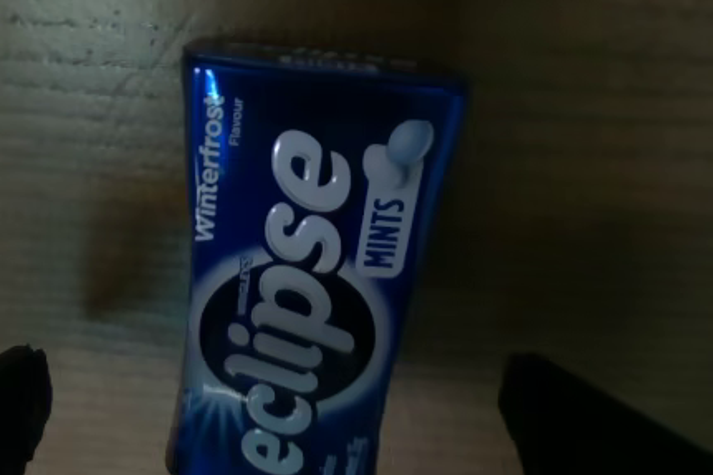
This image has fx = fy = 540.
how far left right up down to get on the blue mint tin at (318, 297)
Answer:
0.5 centimeters to the right, then 2.4 centimeters up
